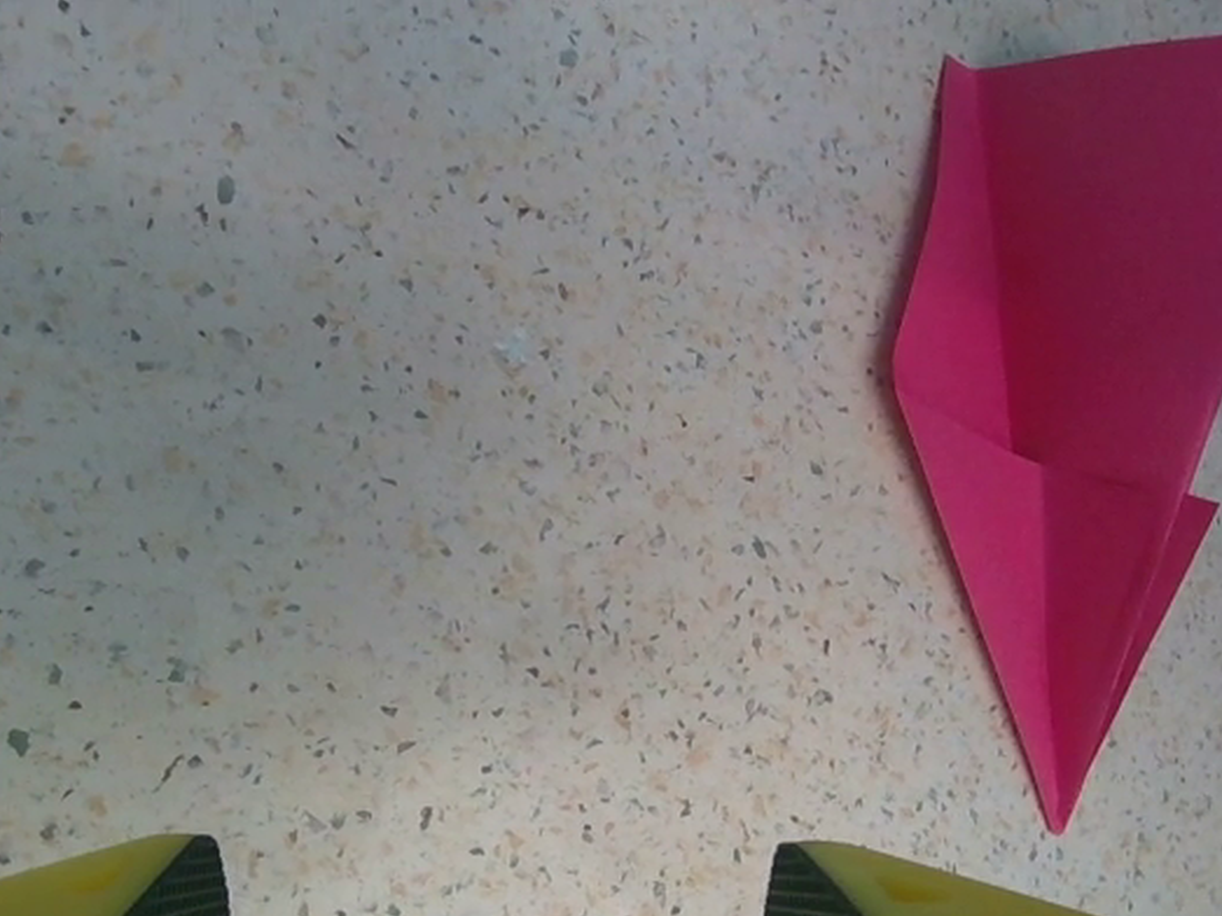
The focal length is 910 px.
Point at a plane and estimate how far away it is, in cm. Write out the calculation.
Location: (1068, 456)
Edge pixels: (1060, 57), (1060, 833)
Size in the image = 833 - 57 = 776 px
Actual size ~ 20.3 cm
Distance = focal length * actual size / size in the image = 910 * 20.3 / 776 = 23.8 cm
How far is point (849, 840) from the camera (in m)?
0.212
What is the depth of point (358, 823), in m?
0.170
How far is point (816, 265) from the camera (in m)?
0.224
